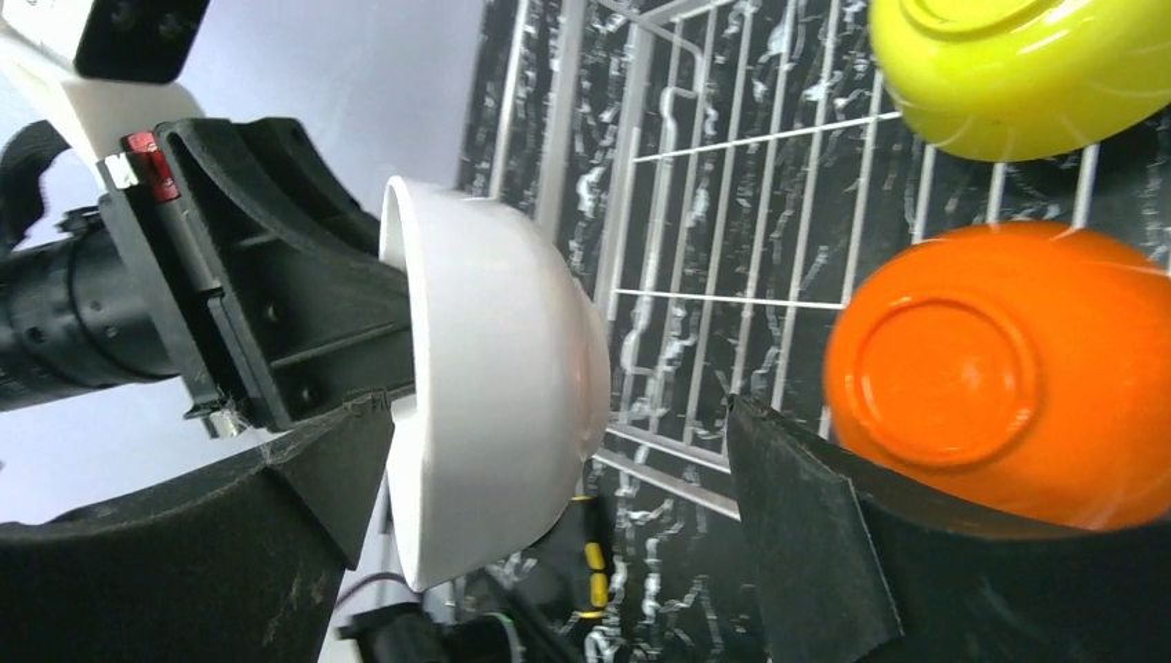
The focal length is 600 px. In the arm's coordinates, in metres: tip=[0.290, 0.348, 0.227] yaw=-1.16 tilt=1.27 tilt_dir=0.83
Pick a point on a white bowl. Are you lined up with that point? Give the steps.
White bowl: at (501, 420)
Going straight down, the gripper lands at: (927, 424)
Offset right in the picture ≈ 0.015 m (measured in the arm's xy plane; from this camera angle, the point appears left of the landing spot)
Offset up in the picture ≈ -0.005 m
Picture right, in the arm's axes = (cos(yaw), sin(yaw)) = (cos(-1.16), sin(-1.16)) = (0.399, -0.917)
Picture up, in the arm's axes = (-sin(yaw), cos(yaw)) = (0.917, 0.399)
Move = offset right × picture right + offset up × picture up = 0.015 × (0.399, -0.917) + (-0.005) × (0.917, 0.399) = (0.001, -0.016) m
Goal = tip + move = (0.290, 0.348) + (0.001, -0.016) = (0.291, 0.332) m
Distance to move = √(0.001² + (-0.016)²) = 0.016 m
Lined up (within 0.02 m)? 0.016 < 0.02, so yes
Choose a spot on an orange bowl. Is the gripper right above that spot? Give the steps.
Orange bowl: at (997, 359)
Going straight down, the gripper lands at: (927, 424)
Offset right in the picture ≈ 0.062 m
Offset up in the picture ≈ 0.014 m
Picture right, in the arm's axes = (cos(yaw), sin(yaw)) = (cos(-1.16), sin(-1.16)) = (0.399, -0.917)
Picture up, in the arm's axes = (-sin(yaw), cos(yaw)) = (0.917, 0.399)
Move = offset right × picture right + offset up × picture up = 0.062 × (0.399, -0.917) + 0.014 × (0.917, 0.399) = (0.038, -0.051) m
Goal = tip + move = (0.290, 0.348) + (0.038, -0.051) = (0.328, 0.297) m
Distance to move = √(0.038² + (-0.051)²) = 0.064 m
Lined up (within 0.02 m)? 0.064 ≥ 0.02, so no
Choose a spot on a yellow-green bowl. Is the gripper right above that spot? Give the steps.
Yellow-green bowl: at (1022, 76)
Going straight down, the gripper lands at: (927, 424)
Offset right in the picture ≈ 0.077 m
Offset up in the picture ≈ 0.101 m
Picture right, in the arm's axes = (cos(yaw), sin(yaw)) = (cos(-1.16), sin(-1.16)) = (0.399, -0.917)
Picture up, in the arm's axes = (-sin(yaw), cos(yaw)) = (0.917, 0.399)
Move = offset right × picture right + offset up × picture up = 0.077 × (0.399, -0.917) + 0.101 × (0.917, 0.399) = (0.123, -0.030) m
Goal = tip + move = (0.290, 0.348) + (0.123, -0.030) = (0.413, 0.318) m
Distance to move = √(0.123² + (-0.030)²) = 0.127 m
Lined up (within 0.02 m)? 0.127 ≥ 0.02, so no
